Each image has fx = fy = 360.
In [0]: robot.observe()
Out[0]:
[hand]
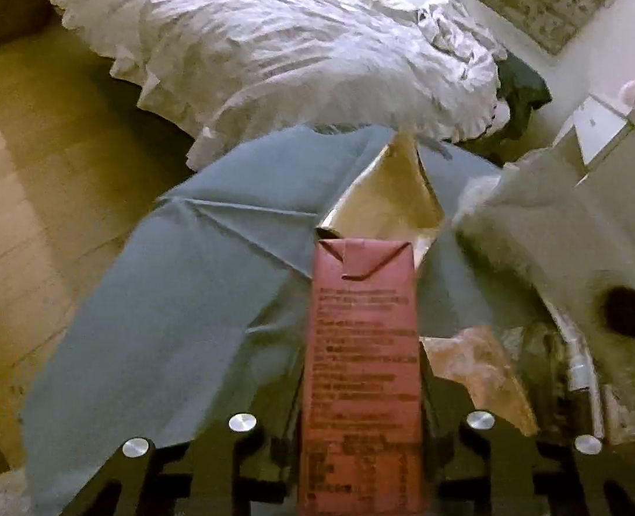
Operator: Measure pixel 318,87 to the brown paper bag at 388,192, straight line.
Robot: Approx. 0.311 metres
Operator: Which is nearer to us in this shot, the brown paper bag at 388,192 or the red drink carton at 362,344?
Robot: The red drink carton
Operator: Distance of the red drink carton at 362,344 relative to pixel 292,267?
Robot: Approx. 0.076 metres
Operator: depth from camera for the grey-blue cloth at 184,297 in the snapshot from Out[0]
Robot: Approx. 0.136 metres
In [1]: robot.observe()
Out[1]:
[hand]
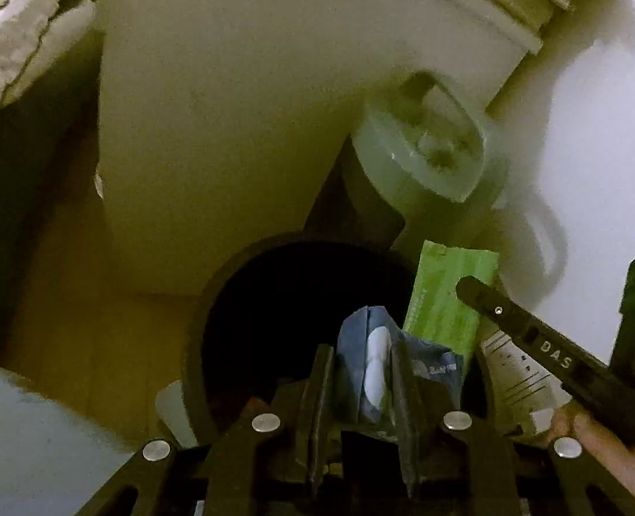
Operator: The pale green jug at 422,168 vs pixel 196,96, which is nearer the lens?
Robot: The pale green jug at 422,168
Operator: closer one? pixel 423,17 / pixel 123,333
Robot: Pixel 423,17
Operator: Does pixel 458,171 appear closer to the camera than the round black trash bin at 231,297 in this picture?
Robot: No
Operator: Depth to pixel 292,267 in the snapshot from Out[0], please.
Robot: Approx. 0.166 metres
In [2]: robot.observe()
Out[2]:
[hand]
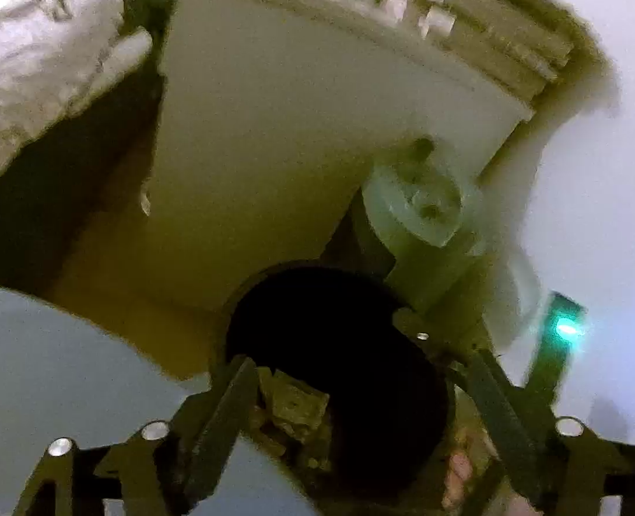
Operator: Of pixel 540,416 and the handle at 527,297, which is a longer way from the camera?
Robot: The handle at 527,297
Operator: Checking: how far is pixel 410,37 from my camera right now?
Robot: Approx. 0.416 metres
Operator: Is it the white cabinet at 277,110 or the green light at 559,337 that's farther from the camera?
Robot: The white cabinet
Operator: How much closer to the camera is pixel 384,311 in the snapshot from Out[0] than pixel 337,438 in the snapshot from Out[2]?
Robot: 0.417 metres
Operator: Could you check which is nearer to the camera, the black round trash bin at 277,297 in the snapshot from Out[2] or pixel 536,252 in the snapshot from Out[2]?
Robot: The black round trash bin at 277,297 in the snapshot from Out[2]
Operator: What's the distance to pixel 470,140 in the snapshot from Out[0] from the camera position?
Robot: Approx. 0.855 metres
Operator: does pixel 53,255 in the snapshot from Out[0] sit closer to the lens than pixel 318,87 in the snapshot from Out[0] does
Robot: No
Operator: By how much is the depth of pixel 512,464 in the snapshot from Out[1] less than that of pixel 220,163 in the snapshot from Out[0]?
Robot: 0.129 metres
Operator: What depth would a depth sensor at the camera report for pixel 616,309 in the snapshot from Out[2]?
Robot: Approx. 0.345 metres
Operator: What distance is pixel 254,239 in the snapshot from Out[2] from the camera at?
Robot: Approx. 0.702 metres
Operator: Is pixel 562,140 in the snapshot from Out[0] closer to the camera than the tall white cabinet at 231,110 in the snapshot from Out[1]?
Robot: No
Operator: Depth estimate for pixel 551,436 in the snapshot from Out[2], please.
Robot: Approx. 0.068 metres
